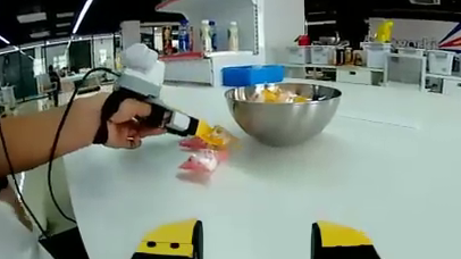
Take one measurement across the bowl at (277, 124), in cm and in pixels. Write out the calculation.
Actual size ≈ 15.6 cm
Edges: (232, 114), (334, 114)
Size in pixels = 334 - 232 = 102 px
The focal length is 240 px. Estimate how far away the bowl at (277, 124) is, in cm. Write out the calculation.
Distance from the camera = focal length × actual size / size in pixels = 240 × 15.6 / 102 = 36.7 cm
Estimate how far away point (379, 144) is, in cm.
38.8
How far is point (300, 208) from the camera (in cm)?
23.5
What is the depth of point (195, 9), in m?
1.48
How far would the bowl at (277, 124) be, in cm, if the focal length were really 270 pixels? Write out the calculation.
Distance from the camera = focal length × actual size / size in pixels = 270 × 15.6 / 102 = 41.3 cm
